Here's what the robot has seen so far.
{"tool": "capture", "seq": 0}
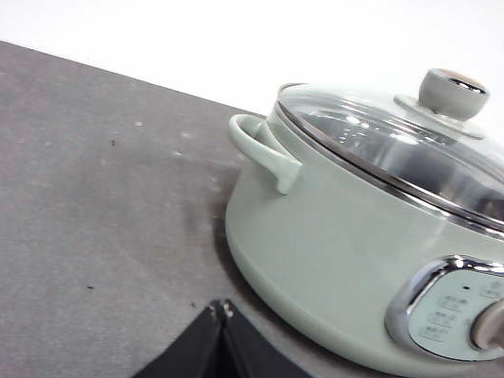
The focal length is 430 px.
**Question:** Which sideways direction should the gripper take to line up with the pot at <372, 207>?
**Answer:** Right

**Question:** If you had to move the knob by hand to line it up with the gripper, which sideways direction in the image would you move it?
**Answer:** Left

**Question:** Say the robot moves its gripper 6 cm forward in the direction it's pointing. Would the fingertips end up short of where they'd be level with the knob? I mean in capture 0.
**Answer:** Yes

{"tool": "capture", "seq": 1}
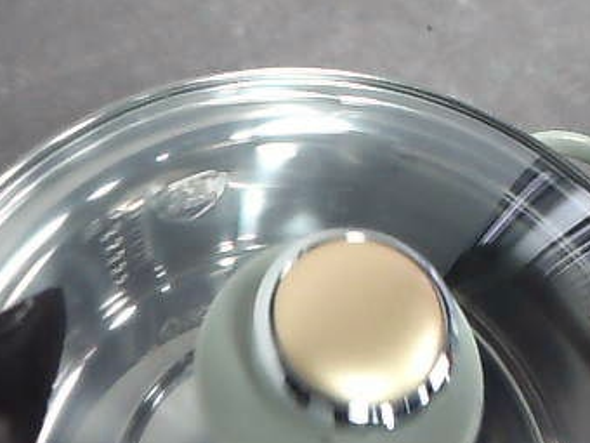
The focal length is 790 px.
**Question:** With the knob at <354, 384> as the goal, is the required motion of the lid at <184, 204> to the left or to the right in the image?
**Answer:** Right

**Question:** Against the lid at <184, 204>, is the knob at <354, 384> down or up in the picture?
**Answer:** Down

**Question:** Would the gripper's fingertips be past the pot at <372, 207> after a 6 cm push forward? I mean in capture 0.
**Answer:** No

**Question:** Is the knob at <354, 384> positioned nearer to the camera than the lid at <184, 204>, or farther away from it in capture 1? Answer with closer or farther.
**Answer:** Closer

